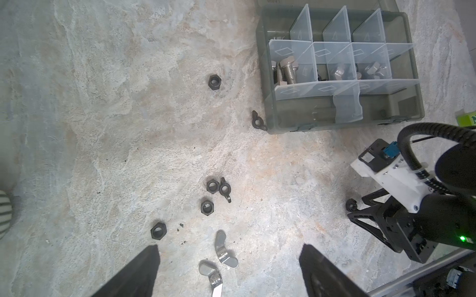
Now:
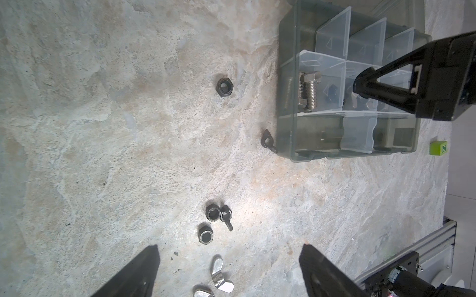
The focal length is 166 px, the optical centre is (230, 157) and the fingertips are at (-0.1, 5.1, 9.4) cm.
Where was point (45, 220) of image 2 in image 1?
[84, 188]
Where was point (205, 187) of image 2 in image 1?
[205, 164]
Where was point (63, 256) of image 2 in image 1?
[93, 219]
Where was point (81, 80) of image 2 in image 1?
[114, 88]
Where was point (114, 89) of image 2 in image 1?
[134, 92]
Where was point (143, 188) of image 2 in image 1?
[153, 164]
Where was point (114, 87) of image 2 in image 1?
[134, 91]
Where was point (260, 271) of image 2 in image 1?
[268, 254]
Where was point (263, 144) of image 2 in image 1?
[254, 125]
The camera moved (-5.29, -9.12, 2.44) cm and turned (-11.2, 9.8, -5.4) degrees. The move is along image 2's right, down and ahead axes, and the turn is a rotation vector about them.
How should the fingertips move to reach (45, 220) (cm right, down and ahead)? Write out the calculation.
Match in image 1: (84, 188)
Lens distortion: small
Corrected for the turn = (84, 188) rotated by (11.2, -9.8, 5.4) degrees = (25, 140)
Shift in y = 140 - 220 = -80 px
Pixels from centre = 140 - 157 = -17 px
Depth = (focal length * move down - pixels from centre * move ahead) / shift = (166 * (-9.12) - (-17) * 2.44) / (-80) = (-1513.92 - (-41.48)) / (-80) = -1472.44 / (-80) = 18.4 cm
Right of the camera ~ -20.5 cm
Down from the camera ~ 6.5 cm
From the fingertips = (right, down, depth) - fingertips = (-20.5, 6.5, 18.4) - (-0.1, 5.1, 9.4) = (-20.4, 1.4, 9.0) cm
If I closed now, would that point be between the fingertips? no
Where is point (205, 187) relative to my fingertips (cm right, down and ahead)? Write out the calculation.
Match in image 1: (205, 164)
Lens distortion: small
Corrected for the turn = (205, 164) rotated by (11.2, -9.8, 5.4) degrees = (175, 127)
Shift in y = 127 - 187 = -60 px
Pixels from centre = 127 - 157 = -30 px
Depth = (focal length * move down - pixels from centre * move ahead) / shift = (166 * (-9.12) - (-30) * 2.44) / (-60) = (-1513.92 - (-73.2)) / (-60) = -1440.72 / (-60) = 24.0 cm
Right of the camera ~ -3.5 cm
Down from the camera ~ 4.1 cm
From the fingertips = (right, down, depth) - fingertips = (-3.5, 4.1, 24.0) - (-0.1, 5.1, 9.4) = (-3.4, -1.0, 14.6) cm
If I closed now, would that point be between the fingertips? no
